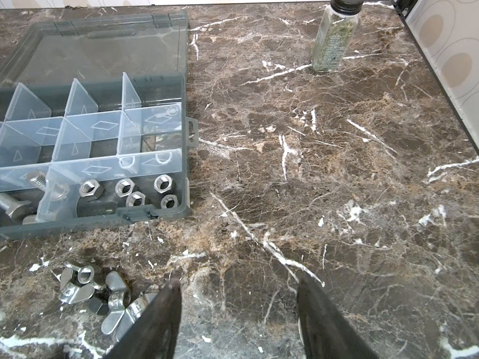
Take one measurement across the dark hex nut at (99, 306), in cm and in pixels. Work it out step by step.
Real size ≈ 2.3 cm
Edge pixels: (89, 300), (108, 313)
Size in pixels = √((108 - 89)² + (313 - 300)²) = 23 px
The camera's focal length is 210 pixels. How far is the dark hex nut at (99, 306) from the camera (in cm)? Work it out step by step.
Distance from the camera = focal length × real size / size in pixels = 210 × 2.3 / 23 = 21.0 cm
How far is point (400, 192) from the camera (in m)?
0.286
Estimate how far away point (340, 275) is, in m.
0.245
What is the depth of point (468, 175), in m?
0.296
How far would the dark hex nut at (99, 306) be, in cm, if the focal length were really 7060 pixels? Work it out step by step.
Distance from the camera = focal length × real size / size in pixels = 7060 × 2.3 / 23 = 706.0 cm
